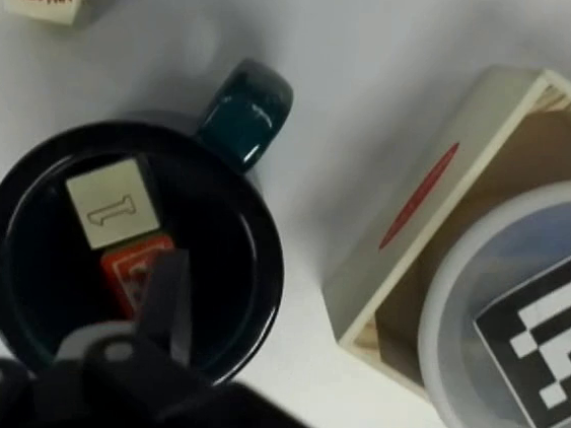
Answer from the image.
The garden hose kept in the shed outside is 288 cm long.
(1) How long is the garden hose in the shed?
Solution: 288 cm
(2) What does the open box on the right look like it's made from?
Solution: Wood
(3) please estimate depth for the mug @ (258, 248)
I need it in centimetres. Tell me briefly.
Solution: Estimated at 26.1 cm.
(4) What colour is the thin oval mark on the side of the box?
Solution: The oval mark is red.
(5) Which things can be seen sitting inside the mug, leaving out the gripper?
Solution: A cream block and a red block
